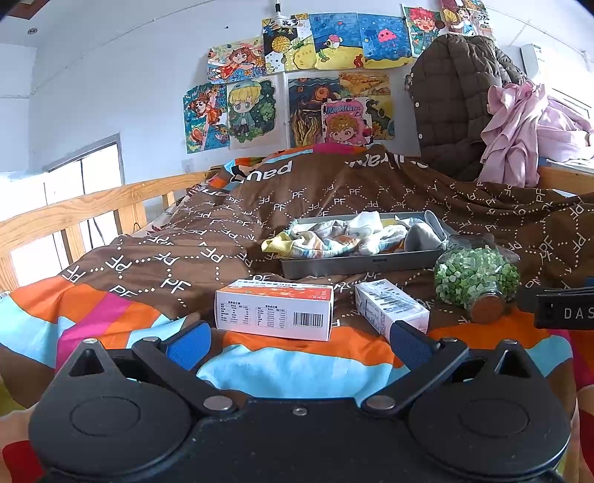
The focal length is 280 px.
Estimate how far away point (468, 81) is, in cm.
70.2
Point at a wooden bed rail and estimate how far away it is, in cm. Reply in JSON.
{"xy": [93, 207], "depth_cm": 48.3}
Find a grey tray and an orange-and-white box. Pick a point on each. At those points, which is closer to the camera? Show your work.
Grey tray: at (356, 262), depth ~ 46.0 cm
Orange-and-white box: at (274, 310), depth ~ 28.7 cm
Compare the depths: 28.7 < 46.0
Closer: orange-and-white box
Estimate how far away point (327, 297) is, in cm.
29.6
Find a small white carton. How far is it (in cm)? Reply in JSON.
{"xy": [390, 307], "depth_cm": 32.3}
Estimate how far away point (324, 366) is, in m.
0.237
